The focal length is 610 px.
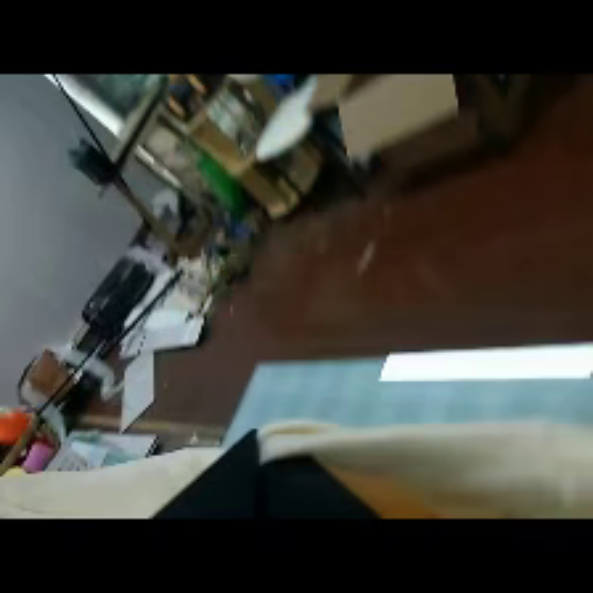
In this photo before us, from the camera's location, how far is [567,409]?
619 mm

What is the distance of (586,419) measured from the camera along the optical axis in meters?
0.595

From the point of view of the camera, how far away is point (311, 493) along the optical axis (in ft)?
0.471
